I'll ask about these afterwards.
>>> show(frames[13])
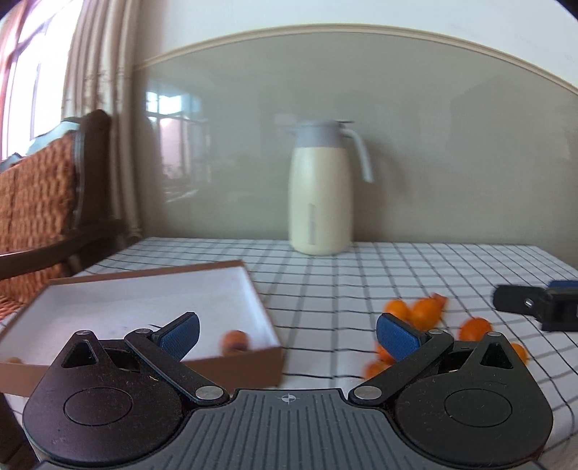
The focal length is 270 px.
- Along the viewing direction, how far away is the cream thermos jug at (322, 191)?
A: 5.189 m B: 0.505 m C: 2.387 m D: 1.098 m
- B
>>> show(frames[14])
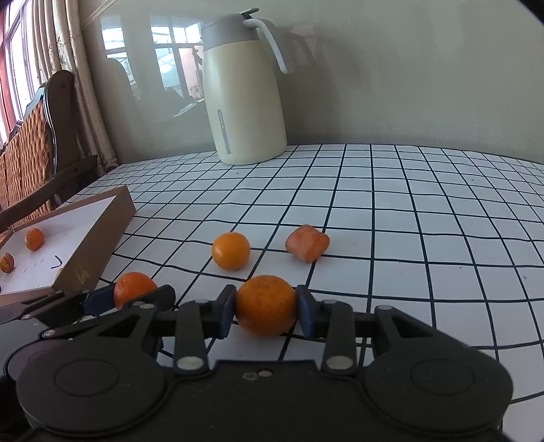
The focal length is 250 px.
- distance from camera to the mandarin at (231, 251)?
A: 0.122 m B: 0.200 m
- B
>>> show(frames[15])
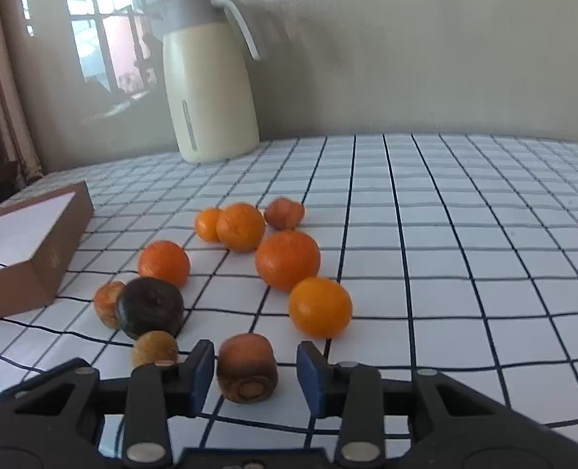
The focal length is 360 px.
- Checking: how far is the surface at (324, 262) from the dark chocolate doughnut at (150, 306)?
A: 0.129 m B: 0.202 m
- A
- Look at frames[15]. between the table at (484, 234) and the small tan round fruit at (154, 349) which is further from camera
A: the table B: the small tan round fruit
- A
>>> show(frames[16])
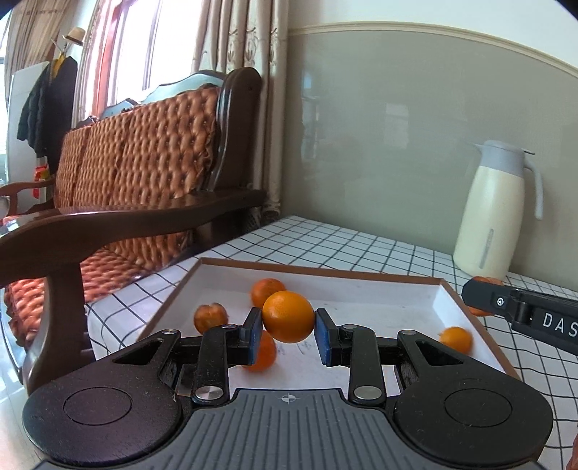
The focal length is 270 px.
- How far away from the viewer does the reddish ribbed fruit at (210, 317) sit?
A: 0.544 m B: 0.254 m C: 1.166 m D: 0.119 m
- B
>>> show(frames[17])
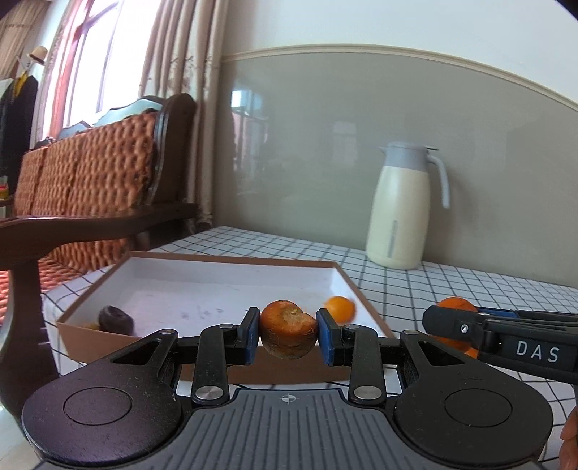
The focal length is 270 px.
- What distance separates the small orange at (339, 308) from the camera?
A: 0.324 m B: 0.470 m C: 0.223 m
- A
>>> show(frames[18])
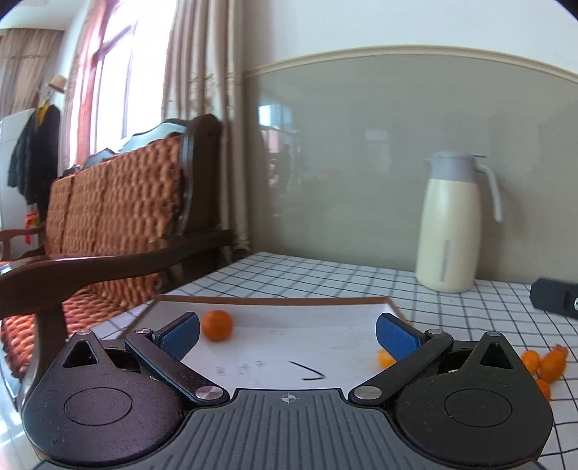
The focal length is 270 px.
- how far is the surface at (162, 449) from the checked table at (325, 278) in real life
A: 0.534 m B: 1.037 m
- A
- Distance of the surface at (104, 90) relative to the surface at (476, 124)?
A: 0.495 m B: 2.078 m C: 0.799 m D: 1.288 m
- B
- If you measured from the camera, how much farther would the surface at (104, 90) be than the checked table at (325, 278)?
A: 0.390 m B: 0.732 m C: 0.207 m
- B
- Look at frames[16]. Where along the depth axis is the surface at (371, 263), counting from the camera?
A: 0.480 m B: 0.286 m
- A
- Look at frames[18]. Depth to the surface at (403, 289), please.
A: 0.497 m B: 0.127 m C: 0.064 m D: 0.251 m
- A
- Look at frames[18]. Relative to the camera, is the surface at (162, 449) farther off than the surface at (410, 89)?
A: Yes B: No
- B
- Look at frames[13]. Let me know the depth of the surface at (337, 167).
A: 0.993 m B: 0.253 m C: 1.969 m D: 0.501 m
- D
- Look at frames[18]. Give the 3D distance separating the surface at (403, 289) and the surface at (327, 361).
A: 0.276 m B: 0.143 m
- A
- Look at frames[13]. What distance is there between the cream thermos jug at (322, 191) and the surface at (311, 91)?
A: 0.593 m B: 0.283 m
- B
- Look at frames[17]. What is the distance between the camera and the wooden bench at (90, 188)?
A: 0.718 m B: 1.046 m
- A
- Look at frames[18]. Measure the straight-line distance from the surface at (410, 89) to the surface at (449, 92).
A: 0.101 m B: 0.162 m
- A
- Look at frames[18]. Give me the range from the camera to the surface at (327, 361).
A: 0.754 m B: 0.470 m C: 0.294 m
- C
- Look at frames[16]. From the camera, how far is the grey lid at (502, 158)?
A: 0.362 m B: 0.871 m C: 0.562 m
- A
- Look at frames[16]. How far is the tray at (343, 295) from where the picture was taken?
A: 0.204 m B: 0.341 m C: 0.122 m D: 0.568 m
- B
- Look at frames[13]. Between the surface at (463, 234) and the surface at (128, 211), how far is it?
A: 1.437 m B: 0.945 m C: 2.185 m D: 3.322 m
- B
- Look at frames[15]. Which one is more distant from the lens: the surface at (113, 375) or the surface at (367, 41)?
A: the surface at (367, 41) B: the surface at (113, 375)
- A
